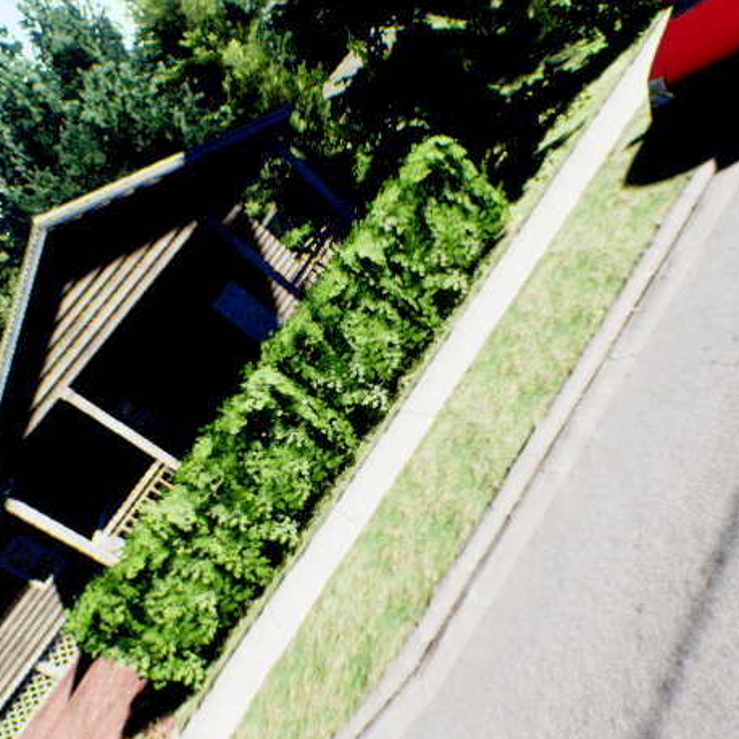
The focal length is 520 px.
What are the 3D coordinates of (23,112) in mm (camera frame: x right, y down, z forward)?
(-30647, -22445, 46327)

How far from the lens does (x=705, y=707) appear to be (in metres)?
2.70

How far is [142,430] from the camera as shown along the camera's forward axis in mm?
24748

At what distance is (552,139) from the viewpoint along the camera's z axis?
36.8 ft

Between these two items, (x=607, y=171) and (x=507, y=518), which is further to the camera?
(x=607, y=171)

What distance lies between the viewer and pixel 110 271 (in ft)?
36.3

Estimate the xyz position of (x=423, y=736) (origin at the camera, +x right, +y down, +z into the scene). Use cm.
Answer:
(42, 289, 381)

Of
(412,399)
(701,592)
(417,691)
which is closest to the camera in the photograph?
(701,592)

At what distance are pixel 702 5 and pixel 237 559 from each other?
883cm

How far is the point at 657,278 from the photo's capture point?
219 inches

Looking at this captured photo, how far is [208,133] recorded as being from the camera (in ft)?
165

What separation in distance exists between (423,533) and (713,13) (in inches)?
246

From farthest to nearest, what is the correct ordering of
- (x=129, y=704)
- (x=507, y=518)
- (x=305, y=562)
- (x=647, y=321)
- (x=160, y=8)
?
(x=160, y=8), (x=129, y=704), (x=305, y=562), (x=647, y=321), (x=507, y=518)

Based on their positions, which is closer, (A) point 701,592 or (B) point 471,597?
(A) point 701,592

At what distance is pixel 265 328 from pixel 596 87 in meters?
11.0

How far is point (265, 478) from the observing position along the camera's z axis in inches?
297

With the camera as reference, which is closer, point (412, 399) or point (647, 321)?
point (647, 321)

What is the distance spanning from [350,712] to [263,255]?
1521 centimetres

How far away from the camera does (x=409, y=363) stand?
923 cm

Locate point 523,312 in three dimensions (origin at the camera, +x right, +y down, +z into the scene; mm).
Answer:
(1992, -705, 7013)

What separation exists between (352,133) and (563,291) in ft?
24.1

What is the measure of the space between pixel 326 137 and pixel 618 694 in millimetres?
19448

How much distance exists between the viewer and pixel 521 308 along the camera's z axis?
7110mm
